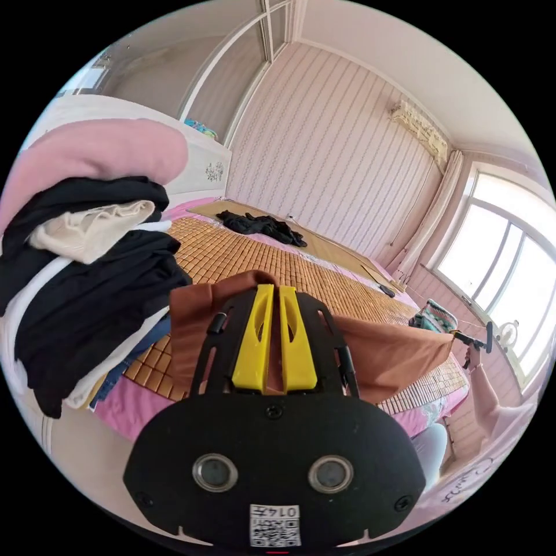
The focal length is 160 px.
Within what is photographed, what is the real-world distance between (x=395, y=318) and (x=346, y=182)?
75.57 inches

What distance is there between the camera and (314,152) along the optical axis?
1715 mm

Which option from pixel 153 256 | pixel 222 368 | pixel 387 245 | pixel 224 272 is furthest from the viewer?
pixel 387 245

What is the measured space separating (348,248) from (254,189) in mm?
1608

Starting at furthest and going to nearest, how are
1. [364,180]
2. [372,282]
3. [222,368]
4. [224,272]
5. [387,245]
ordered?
[387,245], [364,180], [372,282], [224,272], [222,368]

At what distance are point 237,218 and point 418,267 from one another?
2.839m

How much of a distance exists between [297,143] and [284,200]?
2.691ft

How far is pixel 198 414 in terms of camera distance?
4.3cm

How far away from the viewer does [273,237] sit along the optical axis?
125.5 cm

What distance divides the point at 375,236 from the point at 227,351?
2.864 metres

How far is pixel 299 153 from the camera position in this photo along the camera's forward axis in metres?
1.735

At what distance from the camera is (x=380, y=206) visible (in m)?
2.052

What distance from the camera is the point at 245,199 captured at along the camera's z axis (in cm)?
209.7

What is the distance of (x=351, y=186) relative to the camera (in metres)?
1.935

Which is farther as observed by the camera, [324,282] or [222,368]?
[324,282]

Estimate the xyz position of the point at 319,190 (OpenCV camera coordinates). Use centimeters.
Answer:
(55.6, -129.4, 200.3)

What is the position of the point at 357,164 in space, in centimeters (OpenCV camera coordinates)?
(108.2, -166.3, 175.3)

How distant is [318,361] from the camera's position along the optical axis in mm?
69

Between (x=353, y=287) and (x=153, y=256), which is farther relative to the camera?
(x=353, y=287)

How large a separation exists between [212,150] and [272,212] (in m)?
1.178

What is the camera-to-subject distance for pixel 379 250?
8.048 feet

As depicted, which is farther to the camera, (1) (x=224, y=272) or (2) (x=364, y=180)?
(2) (x=364, y=180)

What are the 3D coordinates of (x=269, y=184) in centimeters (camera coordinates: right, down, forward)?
(-13.9, -135.3, 198.2)
